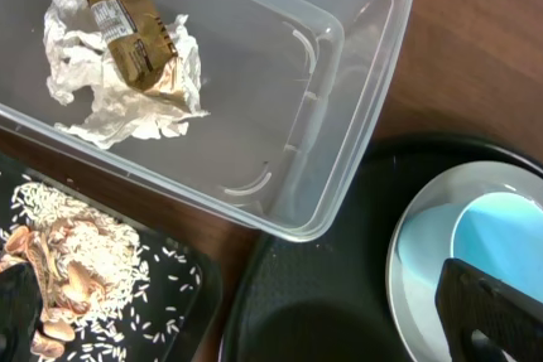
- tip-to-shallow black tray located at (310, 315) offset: right: 2.0 inches / down: 7.2 inches / forward: 5.8 inches
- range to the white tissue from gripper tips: 7.4 inches
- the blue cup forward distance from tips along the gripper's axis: 6.1 inches
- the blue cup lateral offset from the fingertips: right: 6.9 inches
